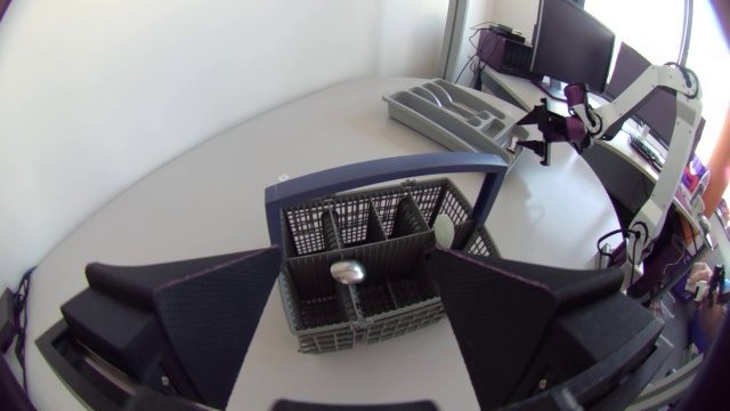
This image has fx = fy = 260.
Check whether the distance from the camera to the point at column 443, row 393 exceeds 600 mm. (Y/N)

N

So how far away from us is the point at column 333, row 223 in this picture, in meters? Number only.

0.284

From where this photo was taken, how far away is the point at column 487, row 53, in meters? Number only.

1.132

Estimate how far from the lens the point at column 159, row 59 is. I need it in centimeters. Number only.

38.9

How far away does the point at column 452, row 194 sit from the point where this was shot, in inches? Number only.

12.6

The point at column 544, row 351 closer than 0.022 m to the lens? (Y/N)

N

